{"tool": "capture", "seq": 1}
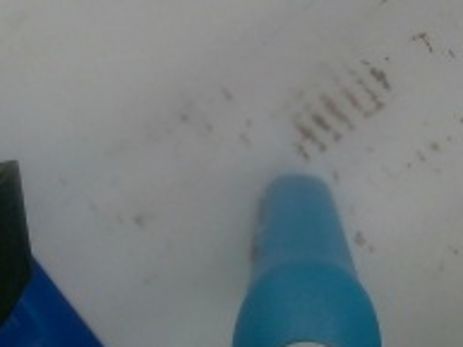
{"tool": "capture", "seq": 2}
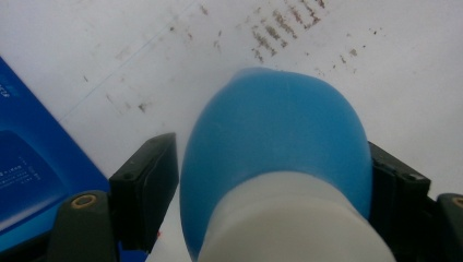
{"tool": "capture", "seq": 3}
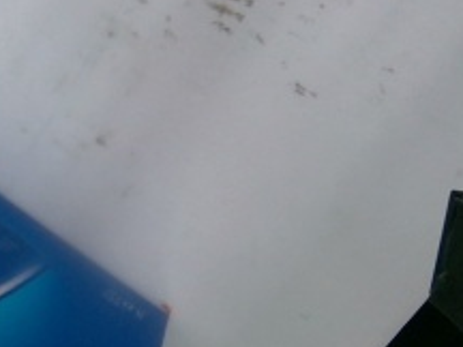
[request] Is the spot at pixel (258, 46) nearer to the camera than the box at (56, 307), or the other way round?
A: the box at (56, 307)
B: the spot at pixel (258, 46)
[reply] A: the box at (56, 307)
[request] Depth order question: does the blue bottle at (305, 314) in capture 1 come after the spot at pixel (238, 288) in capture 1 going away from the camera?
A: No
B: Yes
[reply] A: No
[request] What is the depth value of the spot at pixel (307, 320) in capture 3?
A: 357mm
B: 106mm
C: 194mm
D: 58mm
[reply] A: 357mm
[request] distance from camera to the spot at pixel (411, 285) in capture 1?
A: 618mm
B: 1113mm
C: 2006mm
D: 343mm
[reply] D: 343mm
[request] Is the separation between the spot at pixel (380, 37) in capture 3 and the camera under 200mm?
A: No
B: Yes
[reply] A: No
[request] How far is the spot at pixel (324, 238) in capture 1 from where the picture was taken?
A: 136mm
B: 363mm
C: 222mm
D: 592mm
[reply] C: 222mm
